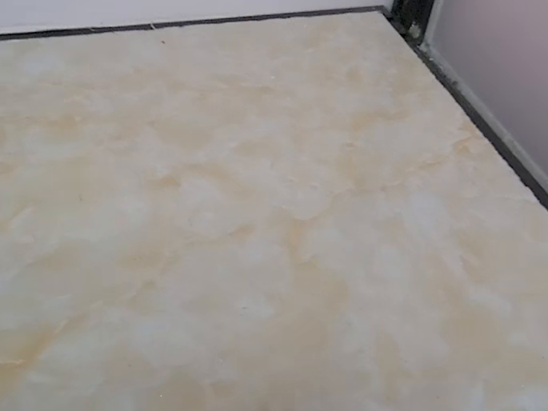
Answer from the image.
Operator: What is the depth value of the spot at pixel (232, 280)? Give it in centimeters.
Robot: The depth is 29.0 cm.
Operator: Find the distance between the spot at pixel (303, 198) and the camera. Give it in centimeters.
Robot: Maybe 33.8 cm.
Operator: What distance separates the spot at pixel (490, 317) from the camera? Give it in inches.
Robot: The spot at pixel (490, 317) sits about 11.2 in away.
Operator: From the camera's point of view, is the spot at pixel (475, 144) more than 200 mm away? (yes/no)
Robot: yes
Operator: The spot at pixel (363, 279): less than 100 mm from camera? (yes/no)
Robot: no
